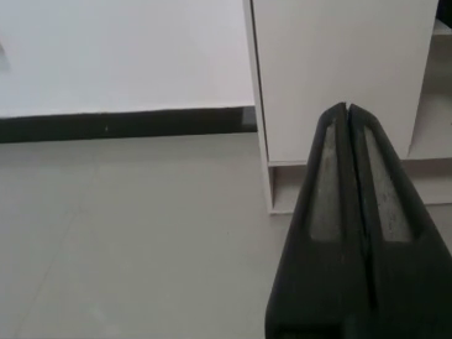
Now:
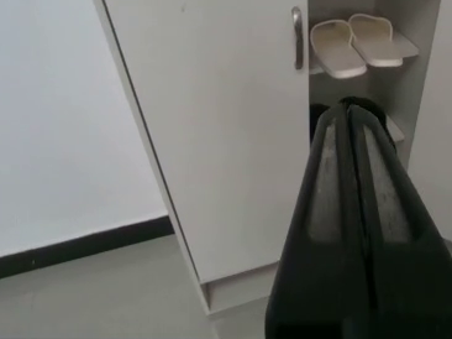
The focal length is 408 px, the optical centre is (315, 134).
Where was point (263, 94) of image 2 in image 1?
out of view
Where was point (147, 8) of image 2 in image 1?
out of view
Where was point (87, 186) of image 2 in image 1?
[171, 48]
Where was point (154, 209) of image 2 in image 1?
[239, 99]
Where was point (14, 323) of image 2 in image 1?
[78, 181]
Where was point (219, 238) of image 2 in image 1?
[306, 95]
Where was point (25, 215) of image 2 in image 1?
[107, 70]
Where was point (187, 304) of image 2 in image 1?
[252, 201]
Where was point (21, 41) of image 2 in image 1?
out of view
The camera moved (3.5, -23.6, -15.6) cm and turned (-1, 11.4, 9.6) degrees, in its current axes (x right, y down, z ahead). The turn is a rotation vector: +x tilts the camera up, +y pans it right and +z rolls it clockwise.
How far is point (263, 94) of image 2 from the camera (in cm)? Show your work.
In image 1: out of view, so can't triangulate
Estimated depth ≈ 56.6 cm
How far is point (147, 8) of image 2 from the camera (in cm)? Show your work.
In image 1: out of view, so can't triangulate
Estimated depth ≈ 44.5 cm
